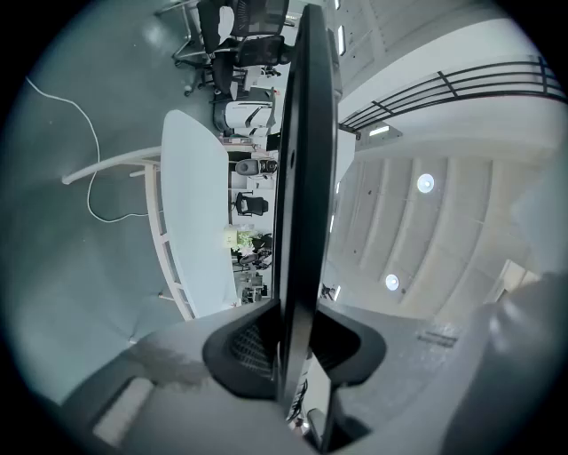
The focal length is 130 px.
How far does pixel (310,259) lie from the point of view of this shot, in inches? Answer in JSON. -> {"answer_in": 2.8}
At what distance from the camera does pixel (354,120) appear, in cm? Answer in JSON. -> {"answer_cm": 274.7}
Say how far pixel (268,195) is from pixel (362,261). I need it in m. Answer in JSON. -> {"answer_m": 5.331}
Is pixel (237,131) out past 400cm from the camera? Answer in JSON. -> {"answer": false}
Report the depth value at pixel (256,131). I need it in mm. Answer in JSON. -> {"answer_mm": 2489}
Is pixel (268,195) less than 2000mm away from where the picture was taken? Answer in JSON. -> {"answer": false}
